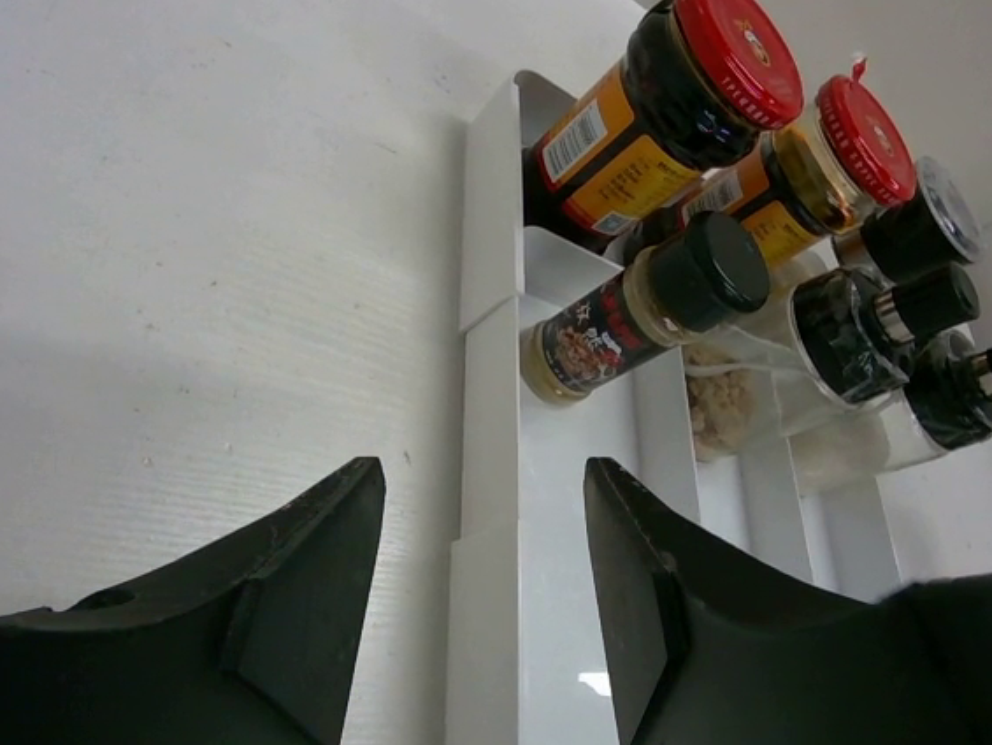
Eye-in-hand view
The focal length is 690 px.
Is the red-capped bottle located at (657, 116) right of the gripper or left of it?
right
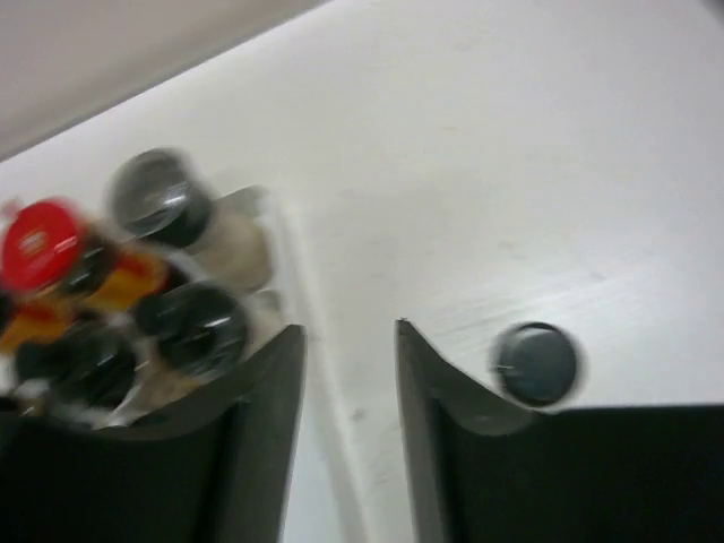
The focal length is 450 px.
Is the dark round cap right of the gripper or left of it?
right
